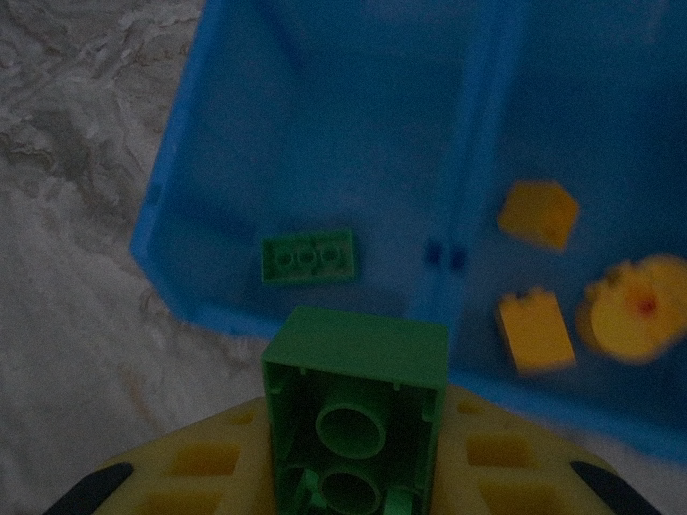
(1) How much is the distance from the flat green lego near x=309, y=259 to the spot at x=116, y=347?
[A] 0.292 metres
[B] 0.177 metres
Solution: [B] 0.177 metres
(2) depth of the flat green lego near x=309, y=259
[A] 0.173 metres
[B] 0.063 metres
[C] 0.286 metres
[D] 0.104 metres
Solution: [C] 0.286 metres
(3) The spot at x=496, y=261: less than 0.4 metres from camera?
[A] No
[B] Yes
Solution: [B] Yes
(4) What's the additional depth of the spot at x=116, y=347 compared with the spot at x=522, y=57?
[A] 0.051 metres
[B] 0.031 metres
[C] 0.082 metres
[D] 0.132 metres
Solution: [A] 0.051 metres
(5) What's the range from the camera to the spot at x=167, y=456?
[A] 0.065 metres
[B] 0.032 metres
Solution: [A] 0.065 metres
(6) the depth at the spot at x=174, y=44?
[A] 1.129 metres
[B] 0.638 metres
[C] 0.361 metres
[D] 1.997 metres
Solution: [C] 0.361 metres
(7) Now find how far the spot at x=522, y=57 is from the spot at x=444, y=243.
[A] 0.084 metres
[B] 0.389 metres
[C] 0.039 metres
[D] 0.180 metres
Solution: [D] 0.180 metres
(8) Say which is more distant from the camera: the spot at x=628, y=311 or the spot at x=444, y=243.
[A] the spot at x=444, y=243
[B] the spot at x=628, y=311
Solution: [B] the spot at x=628, y=311
